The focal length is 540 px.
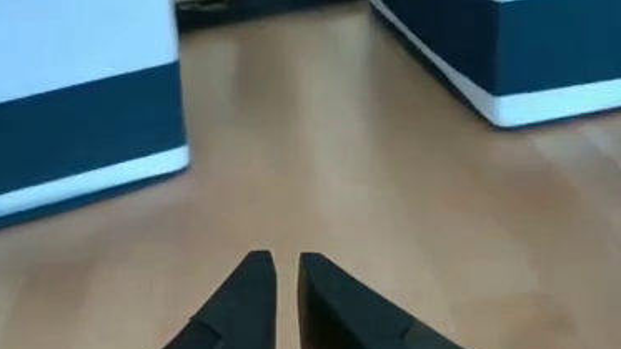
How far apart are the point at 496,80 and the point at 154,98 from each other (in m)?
0.229

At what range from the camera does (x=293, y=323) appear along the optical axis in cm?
29.5

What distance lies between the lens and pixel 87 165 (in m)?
0.370

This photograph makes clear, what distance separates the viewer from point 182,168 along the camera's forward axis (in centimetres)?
44.8

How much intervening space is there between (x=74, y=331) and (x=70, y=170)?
0.395 ft

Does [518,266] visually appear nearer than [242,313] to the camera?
No

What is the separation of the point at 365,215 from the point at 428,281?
2.86 inches

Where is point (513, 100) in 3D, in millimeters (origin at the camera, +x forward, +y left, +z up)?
(394, -137, 50)

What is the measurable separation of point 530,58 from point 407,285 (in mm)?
173

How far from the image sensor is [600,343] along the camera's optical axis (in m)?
0.270

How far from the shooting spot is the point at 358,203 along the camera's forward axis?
383 mm

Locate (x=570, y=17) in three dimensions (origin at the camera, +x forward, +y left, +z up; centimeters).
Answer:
(35.9, -15.7, 9.6)

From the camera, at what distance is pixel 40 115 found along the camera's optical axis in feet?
1.091

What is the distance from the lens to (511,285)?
305mm

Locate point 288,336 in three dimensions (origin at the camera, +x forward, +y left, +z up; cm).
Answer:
(28.7, 1.2, -8.7)

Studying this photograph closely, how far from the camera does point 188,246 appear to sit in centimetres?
36.2

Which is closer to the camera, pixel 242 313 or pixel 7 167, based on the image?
pixel 242 313

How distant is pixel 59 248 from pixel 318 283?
1.122 ft

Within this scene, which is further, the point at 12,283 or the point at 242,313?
the point at 12,283

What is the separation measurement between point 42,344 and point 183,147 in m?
0.169

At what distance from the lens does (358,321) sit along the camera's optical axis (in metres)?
0.076
